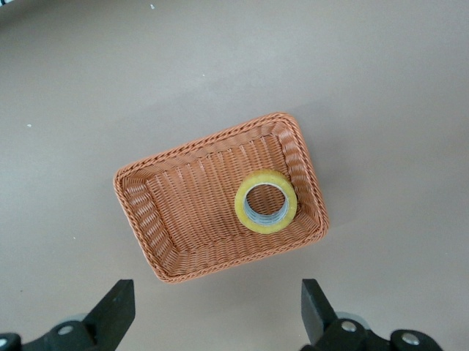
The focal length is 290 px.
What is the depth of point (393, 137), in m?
0.533
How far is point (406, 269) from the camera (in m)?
0.586
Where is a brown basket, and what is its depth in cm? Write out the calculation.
Position in the image: (176, 193)
Opposite edges: (135, 234), (312, 170)
Span in pixels = √((312 − 135)² + (234 − 170)²) = 188 px
Actual span ≈ 34.7 cm
Depth = focal length × actual span / span in pixels = 290 × 34.7 / 188 = 53.5 cm
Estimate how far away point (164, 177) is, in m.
0.565
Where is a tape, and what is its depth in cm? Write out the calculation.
Position in the image: (259, 223)
Opposite edges: (266, 169), (266, 233)
Span in pixels = 233 − 169 = 64 px
Actual span ≈ 11.9 cm
Depth = focal length × actual span / span in pixels = 290 × 11.9 / 64 = 53.9 cm
